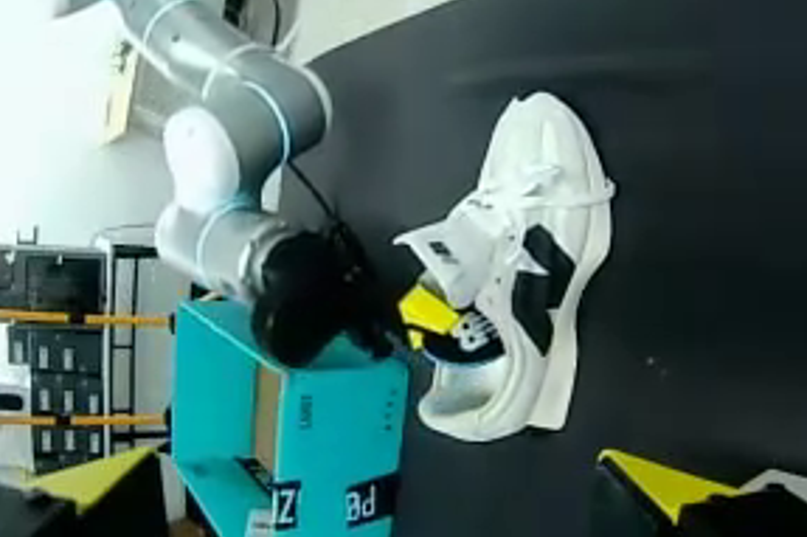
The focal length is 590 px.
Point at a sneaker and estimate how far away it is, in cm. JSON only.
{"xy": [515, 251], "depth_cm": 42.9}
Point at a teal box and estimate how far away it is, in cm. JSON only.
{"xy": [296, 448], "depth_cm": 57.8}
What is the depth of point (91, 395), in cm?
272.9
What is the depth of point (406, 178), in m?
0.682
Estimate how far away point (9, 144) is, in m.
2.757
